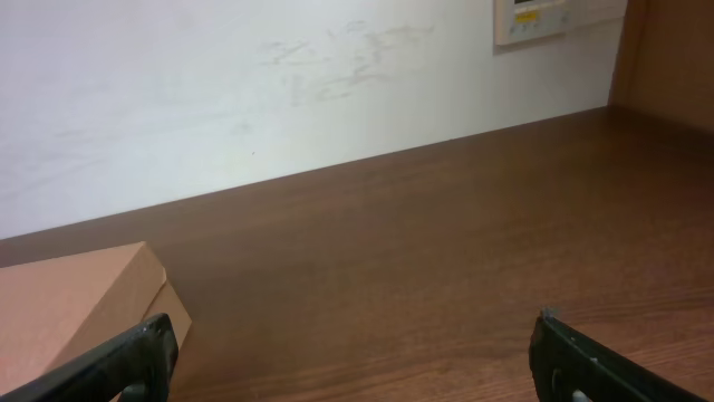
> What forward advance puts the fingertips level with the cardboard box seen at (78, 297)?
12.4 centimetres
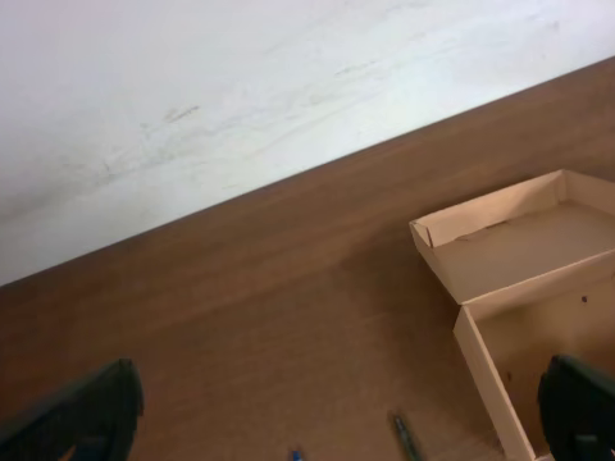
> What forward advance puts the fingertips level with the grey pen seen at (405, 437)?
22.0 centimetres
